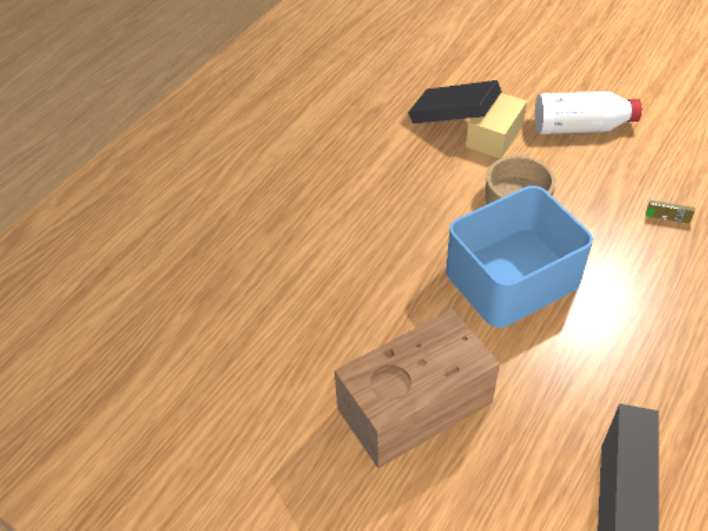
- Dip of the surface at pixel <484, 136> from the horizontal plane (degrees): 89 degrees
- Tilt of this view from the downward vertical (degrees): 40 degrees
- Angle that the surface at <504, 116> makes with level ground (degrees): 0 degrees
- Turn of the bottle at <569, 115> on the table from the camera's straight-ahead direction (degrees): 90 degrees
